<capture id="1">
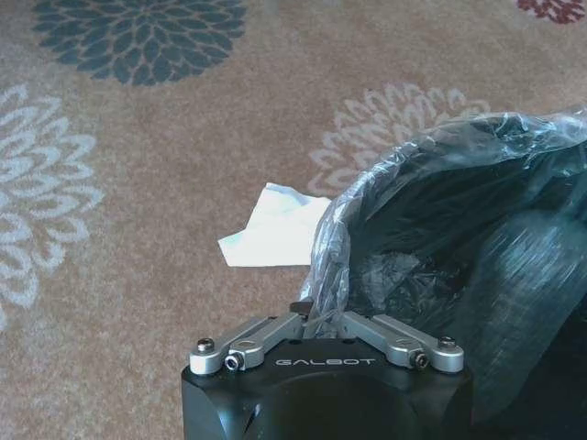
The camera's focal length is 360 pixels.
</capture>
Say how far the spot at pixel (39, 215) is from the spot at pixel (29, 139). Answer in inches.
5.2 in
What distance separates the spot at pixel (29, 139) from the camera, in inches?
20.8 in
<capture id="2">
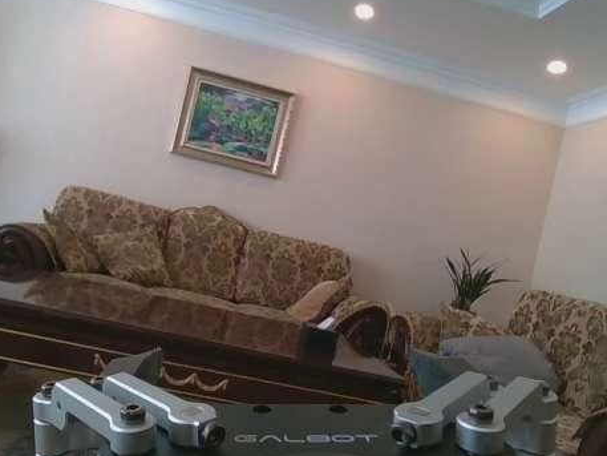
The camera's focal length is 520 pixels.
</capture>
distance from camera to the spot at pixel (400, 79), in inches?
159.8 in
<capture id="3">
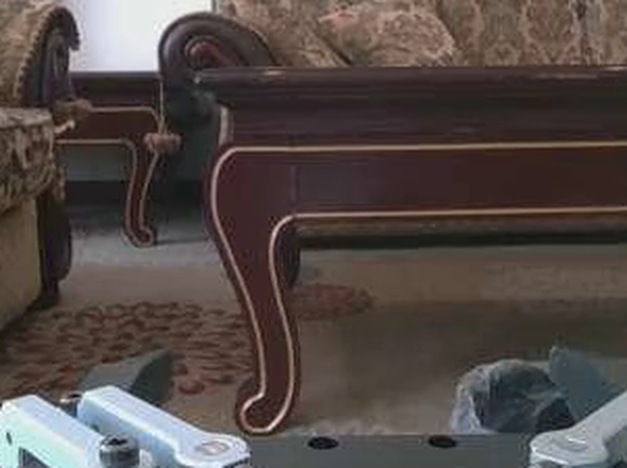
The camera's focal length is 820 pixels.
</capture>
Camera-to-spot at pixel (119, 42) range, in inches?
121.2 in
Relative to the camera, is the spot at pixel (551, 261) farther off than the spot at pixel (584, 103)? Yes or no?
yes
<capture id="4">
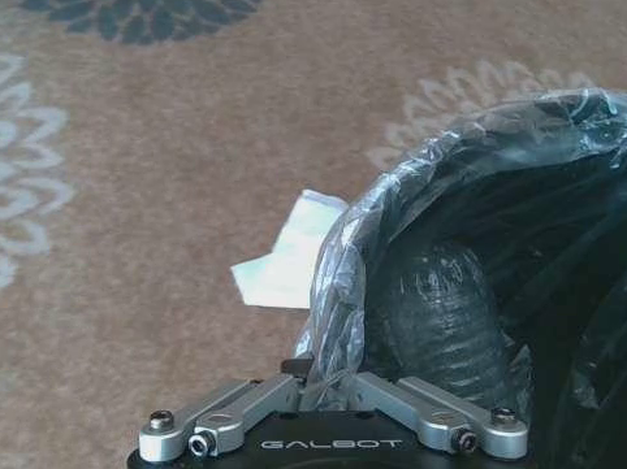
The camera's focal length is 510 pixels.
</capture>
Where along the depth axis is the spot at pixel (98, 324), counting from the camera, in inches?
17.4 in
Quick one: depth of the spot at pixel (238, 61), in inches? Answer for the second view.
150.3 in
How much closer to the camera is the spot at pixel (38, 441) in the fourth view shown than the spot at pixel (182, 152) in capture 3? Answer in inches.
93.4 in
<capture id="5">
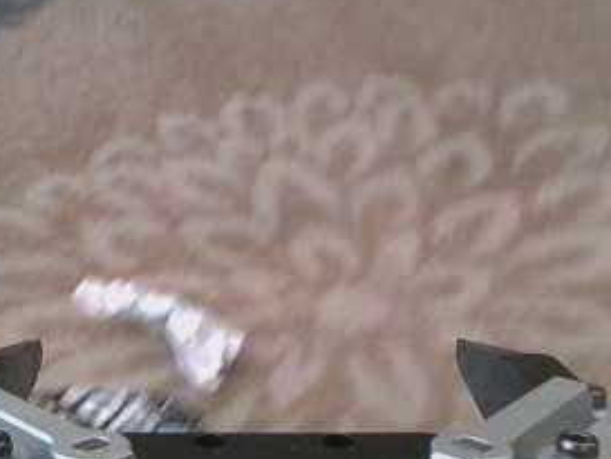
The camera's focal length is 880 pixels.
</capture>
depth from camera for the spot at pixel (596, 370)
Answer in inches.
13.7 in
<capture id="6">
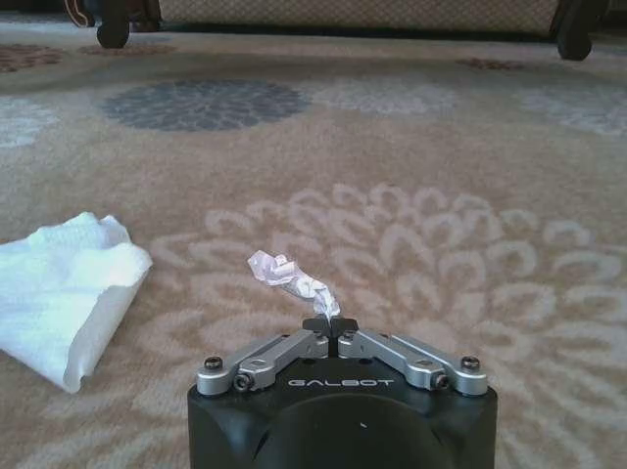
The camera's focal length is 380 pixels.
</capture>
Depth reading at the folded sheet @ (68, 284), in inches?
10.2 in
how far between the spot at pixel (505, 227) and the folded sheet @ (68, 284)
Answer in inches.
14.1 in
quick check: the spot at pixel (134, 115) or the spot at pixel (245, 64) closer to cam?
the spot at pixel (134, 115)
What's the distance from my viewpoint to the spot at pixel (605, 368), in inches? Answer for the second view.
91.1 in
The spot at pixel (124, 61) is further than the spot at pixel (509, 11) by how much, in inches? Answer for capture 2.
19.3 in
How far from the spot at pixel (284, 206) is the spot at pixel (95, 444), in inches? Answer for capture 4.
11.0 in
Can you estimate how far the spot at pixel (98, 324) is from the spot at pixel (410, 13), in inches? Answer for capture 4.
22.1 in
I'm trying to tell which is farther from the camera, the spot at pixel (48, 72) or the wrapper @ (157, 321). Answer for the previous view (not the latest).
the spot at pixel (48, 72)
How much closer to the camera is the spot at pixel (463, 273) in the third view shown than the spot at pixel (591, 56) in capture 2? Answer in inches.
58.4 in
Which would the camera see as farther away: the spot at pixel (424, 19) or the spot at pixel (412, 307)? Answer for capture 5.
the spot at pixel (424, 19)
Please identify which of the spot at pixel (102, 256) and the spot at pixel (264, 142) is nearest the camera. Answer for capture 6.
the spot at pixel (102, 256)
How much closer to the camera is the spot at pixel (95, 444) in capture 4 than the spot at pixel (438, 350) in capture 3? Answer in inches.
43.4 in
